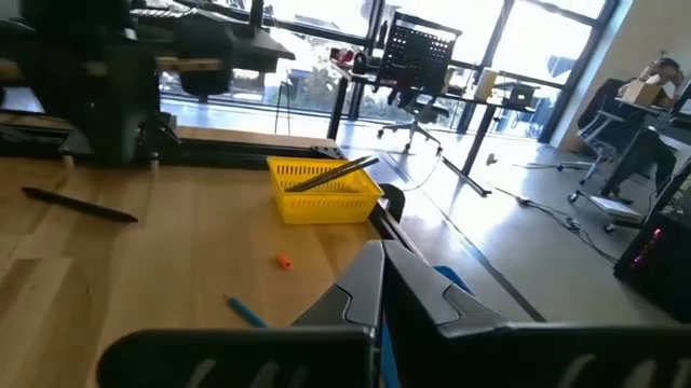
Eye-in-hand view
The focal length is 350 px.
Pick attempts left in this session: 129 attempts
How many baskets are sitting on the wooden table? There is one basket on the table.
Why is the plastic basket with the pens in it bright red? The basket is actually yellow, not red.
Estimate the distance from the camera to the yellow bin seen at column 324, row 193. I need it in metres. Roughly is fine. 0.47 m.
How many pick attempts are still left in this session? There are 129 attempts left.
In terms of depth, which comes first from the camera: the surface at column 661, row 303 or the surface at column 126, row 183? The surface at column 126, row 183.
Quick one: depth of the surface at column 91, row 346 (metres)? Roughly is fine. 0.27 m.
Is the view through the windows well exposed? No, much of the view through the windows is washed out by bright daylight.
